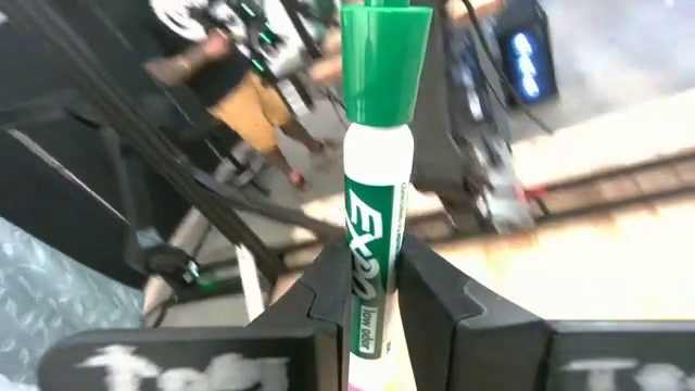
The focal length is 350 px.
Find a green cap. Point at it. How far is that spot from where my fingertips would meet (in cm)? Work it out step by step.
Where the fingertips would meet: pixel (378, 253), depth ≈ 10.9 cm
Green cap: pixel (384, 26), depth ≈ 6.3 cm
Forward = object depth − fingertip depth = 6.3 − 10.9 = -4.6 cm
Right of the fingertips ≈ -0.3 cm
Down from the fingertips ≈ -4.8 cm
Distance = √(forward² + right² + down²) = √((-4.6)² + (-0.3)² + (-4.8)²) = 6.7 cm
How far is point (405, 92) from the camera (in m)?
0.071
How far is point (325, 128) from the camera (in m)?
3.000
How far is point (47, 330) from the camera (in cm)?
181.3
